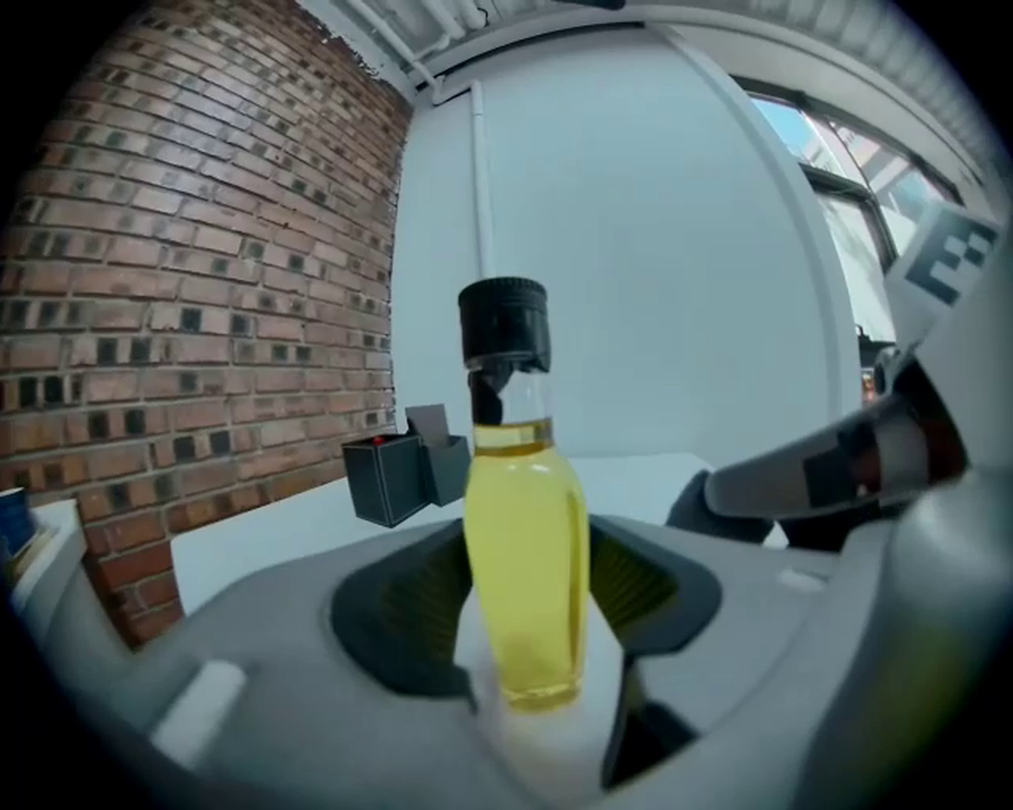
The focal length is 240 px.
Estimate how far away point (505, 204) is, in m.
0.565
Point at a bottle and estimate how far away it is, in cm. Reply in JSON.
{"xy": [526, 513], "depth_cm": 8.0}
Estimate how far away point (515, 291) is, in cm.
8.2
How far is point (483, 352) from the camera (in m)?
0.085
